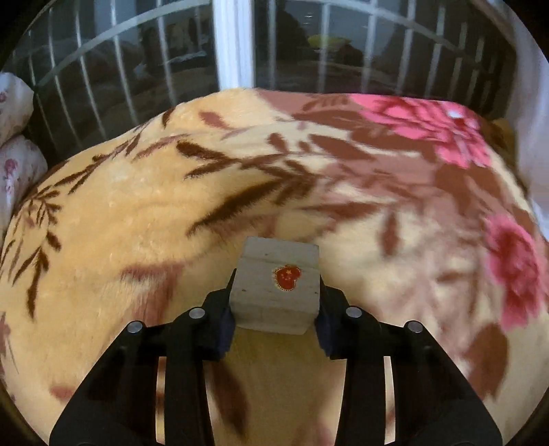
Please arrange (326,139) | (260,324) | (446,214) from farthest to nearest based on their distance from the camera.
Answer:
(326,139)
(446,214)
(260,324)

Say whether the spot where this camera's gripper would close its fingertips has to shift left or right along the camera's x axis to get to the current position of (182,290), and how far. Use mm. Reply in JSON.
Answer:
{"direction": "left", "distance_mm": 58}

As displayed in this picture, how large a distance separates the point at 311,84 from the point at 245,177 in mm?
352

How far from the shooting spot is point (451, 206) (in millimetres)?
171

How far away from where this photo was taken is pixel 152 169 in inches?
7.39

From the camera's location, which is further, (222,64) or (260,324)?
(222,64)

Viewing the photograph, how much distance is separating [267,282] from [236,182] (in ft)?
0.375

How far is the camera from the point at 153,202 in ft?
0.534

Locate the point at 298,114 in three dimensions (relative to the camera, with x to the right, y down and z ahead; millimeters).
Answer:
(32, -152, 267)

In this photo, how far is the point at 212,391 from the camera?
0.081m

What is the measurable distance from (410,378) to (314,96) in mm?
364

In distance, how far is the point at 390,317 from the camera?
0.354ft

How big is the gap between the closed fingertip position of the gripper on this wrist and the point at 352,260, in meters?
0.053

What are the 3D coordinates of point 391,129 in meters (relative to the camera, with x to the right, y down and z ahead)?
(0.171, -0.139, 0.256)

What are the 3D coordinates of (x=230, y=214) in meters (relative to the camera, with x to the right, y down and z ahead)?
(-0.034, -0.007, 0.158)

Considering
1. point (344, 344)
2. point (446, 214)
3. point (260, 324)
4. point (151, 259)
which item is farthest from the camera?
point (446, 214)

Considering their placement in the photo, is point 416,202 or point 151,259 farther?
point 416,202

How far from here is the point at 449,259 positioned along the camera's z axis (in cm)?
13.2

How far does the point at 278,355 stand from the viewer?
9.7cm

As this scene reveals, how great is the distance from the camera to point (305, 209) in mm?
162

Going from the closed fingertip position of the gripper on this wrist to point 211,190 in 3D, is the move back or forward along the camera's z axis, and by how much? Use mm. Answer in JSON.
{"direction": "forward", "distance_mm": 41}

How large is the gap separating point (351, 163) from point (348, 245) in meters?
0.101

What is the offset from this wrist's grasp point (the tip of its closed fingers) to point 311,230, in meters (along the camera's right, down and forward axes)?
(0.026, -0.030, 0.020)

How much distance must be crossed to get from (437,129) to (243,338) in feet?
1.394

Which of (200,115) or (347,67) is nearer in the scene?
(200,115)

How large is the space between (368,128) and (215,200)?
0.229m

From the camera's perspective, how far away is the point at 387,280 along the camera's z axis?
125 mm
